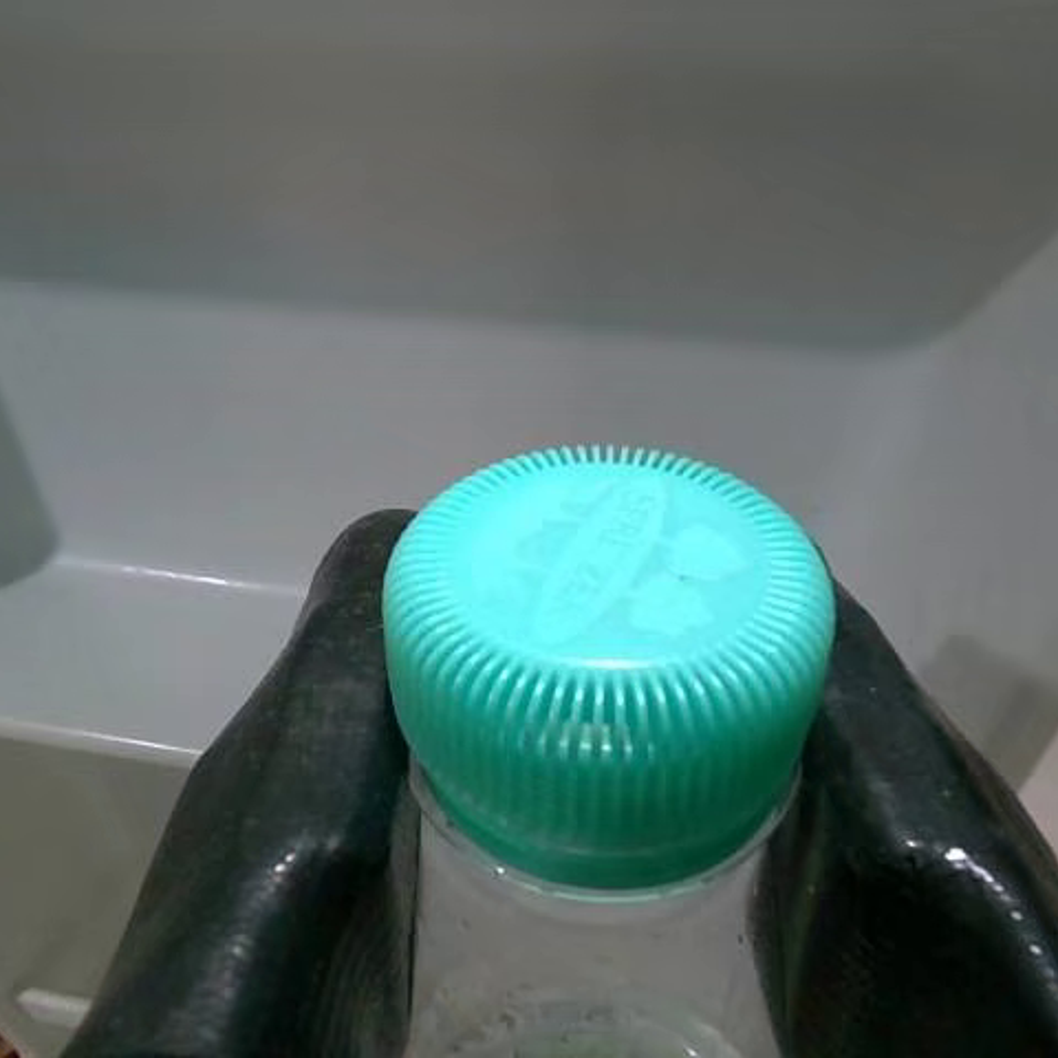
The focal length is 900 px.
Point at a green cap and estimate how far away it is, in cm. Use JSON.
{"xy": [611, 618], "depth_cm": 6.0}
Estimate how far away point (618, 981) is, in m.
0.07
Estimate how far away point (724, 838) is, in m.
0.06
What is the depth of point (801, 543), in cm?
6.8
